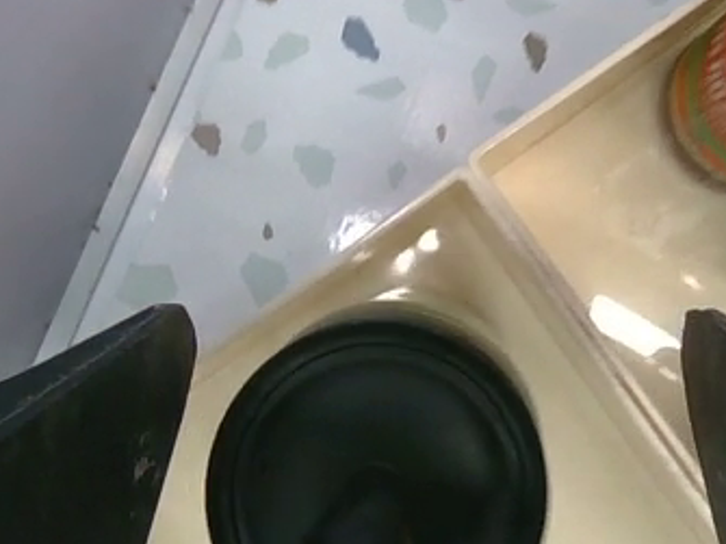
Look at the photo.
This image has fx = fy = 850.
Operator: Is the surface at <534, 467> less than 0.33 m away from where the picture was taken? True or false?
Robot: true
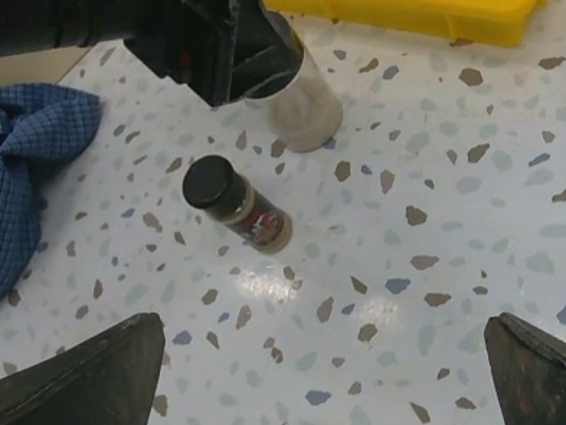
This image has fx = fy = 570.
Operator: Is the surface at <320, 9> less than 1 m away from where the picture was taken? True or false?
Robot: true
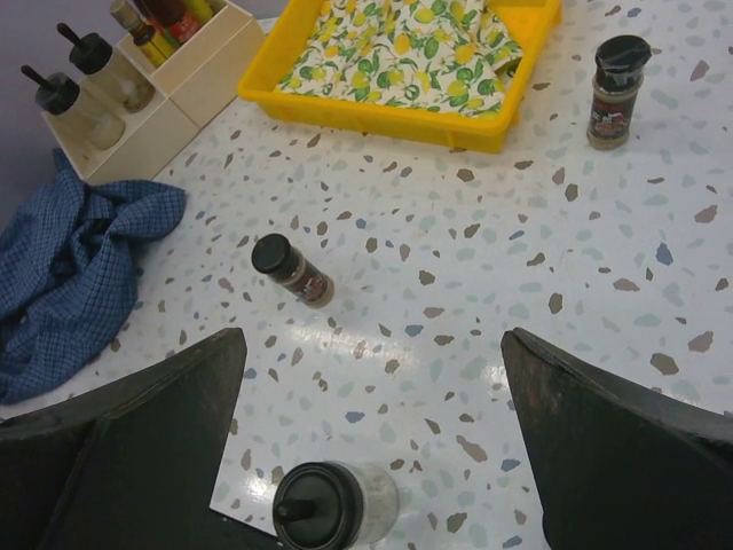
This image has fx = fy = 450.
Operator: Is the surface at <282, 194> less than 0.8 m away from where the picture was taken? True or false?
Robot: true
